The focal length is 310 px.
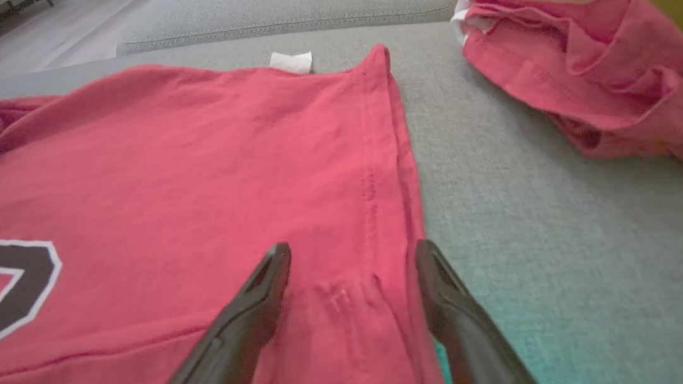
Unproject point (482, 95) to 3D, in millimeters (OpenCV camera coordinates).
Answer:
(83, -57, 187)

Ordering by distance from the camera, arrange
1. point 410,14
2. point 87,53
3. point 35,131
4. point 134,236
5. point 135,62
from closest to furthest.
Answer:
point 134,236 → point 35,131 → point 135,62 → point 410,14 → point 87,53

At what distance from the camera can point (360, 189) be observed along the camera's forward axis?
0.129m

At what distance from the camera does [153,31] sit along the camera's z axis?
18.49 inches

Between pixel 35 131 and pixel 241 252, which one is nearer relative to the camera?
pixel 241 252

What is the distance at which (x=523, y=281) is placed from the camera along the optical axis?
4.14 inches

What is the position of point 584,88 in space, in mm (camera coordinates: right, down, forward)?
(103, -44, 131)

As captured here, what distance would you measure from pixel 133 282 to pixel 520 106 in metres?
0.205

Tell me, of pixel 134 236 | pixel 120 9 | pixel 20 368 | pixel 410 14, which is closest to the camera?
pixel 20 368

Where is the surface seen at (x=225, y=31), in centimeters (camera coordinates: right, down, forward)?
(-16.2, -22.4, 45.8)

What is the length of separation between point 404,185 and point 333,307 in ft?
0.207

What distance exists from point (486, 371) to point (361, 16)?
47.2 cm

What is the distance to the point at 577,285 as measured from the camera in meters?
0.103

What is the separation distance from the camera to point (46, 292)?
4.35 inches

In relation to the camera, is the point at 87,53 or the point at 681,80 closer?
the point at 681,80

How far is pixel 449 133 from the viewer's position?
16.3cm

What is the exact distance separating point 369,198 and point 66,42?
2.167 meters

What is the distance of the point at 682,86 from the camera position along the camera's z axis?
0.344 ft

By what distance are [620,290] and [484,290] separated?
4.8 cm

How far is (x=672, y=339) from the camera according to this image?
0.088m

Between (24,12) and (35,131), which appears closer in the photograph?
(35,131)

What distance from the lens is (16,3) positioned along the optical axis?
2.176 m

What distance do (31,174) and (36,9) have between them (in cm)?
322.5
